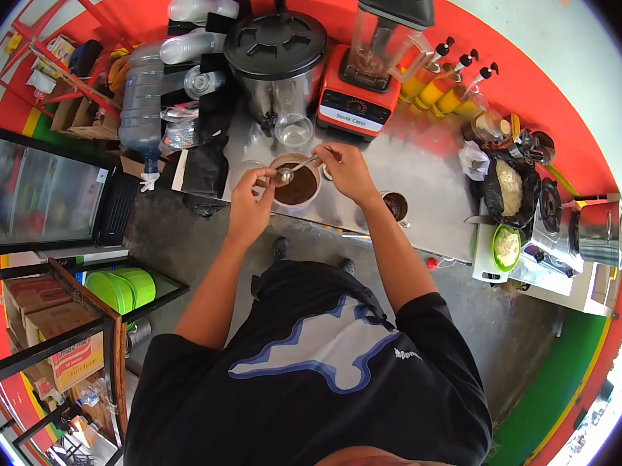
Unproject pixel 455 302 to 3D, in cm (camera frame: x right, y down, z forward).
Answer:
(105.2, 49.9, 144.3)

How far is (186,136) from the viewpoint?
453 millimetres

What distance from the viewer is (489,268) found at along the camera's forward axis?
652 millimetres

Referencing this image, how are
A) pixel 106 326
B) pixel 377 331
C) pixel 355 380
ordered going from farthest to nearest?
pixel 106 326 → pixel 377 331 → pixel 355 380

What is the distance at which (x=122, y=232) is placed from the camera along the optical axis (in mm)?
1282

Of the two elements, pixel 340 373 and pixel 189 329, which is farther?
pixel 189 329

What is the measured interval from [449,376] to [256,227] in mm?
380

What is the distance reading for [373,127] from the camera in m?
0.561

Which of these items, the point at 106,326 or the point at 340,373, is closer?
the point at 340,373

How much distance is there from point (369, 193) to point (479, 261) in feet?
1.856

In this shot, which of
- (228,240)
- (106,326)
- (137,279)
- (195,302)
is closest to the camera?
(195,302)

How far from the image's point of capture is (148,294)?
4.074 feet

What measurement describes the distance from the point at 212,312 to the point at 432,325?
33.1 cm

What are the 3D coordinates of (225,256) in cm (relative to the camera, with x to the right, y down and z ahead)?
(-14.3, 3.9, 38.0)

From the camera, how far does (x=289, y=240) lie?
1.410 m

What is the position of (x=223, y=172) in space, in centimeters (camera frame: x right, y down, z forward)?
(-24.4, -17.1, 62.3)

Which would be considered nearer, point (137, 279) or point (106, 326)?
point (106, 326)

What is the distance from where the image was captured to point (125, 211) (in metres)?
1.248

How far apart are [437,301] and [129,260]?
179.8 cm

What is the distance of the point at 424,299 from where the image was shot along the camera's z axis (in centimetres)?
36.0

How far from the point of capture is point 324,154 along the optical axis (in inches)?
16.75

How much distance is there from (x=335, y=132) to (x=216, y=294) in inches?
21.37

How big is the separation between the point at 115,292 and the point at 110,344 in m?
0.416
